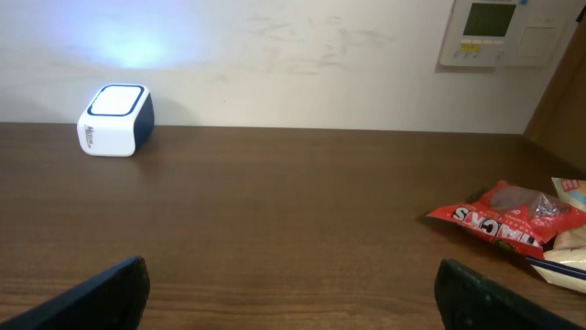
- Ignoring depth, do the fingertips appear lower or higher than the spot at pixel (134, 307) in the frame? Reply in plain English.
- The fingertips are higher in the frame.
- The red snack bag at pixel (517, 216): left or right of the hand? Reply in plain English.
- The side of the gripper that the red snack bag at pixel (517, 216) is on is the right.
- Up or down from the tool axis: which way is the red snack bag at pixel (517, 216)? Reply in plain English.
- In the end effector's frame, the vertical direction toward the red snack bag at pixel (517, 216) is down.
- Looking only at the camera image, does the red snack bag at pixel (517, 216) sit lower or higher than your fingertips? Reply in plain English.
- In the camera image, the red snack bag at pixel (517, 216) appears higher than the fingertips.
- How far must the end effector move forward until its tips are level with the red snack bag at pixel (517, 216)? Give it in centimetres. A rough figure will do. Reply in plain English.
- In the pointing direction, the distance still to close between the jaws and the red snack bag at pixel (517, 216) is 20 centimetres.
